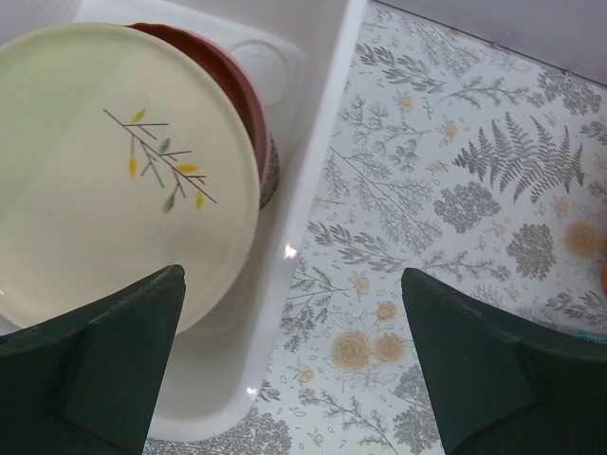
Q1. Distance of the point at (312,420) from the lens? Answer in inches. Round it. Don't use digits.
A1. Fifteen inches

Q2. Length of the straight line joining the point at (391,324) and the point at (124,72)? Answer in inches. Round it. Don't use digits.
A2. Thirteen inches

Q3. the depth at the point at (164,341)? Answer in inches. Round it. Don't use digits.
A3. Five inches

